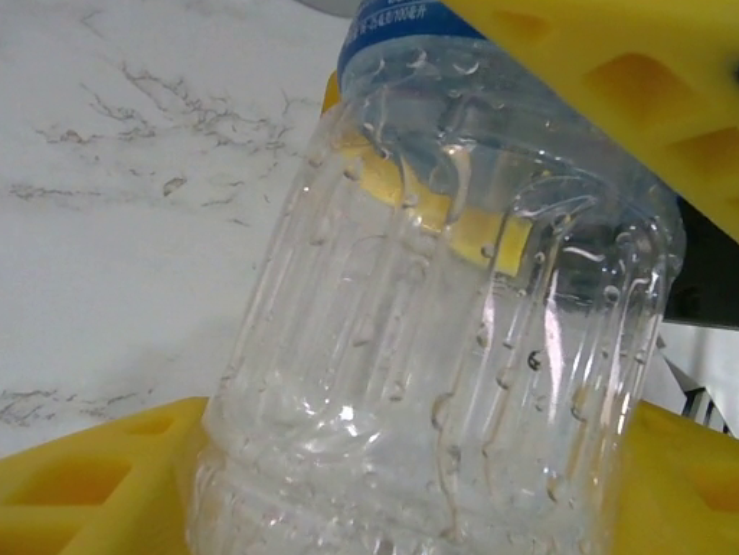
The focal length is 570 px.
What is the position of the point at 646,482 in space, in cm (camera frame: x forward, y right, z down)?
(6.7, 3.4, 2.5)

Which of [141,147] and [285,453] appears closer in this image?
[285,453]

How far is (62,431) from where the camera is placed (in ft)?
0.613

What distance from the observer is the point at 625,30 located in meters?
0.050

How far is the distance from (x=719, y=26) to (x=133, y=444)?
82 mm

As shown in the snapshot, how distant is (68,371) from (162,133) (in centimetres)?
11.6

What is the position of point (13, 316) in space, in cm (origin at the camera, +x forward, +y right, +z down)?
(19.0, -11.7, 1.3)

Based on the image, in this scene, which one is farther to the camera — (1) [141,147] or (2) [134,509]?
(1) [141,147]

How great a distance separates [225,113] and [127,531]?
25.9 centimetres

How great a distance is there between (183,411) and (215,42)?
0.270 meters

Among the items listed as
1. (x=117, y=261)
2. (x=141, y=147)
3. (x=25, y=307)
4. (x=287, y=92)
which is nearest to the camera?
(x=25, y=307)

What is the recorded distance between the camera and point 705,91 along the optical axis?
0.050 meters

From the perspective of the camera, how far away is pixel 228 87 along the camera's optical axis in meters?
0.298

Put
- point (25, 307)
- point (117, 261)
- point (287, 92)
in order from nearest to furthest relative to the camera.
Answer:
point (25, 307), point (117, 261), point (287, 92)

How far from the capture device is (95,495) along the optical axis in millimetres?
73

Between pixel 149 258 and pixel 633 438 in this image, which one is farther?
pixel 149 258

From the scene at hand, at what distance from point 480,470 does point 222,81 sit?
10.80 inches

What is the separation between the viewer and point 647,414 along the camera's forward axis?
0.081 metres

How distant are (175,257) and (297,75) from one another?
0.518ft

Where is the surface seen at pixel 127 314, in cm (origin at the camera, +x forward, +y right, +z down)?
(21.6, -9.1, 1.4)

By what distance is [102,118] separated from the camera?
0.791 ft

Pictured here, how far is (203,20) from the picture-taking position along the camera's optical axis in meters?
0.306

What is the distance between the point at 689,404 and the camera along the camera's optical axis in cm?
57.2
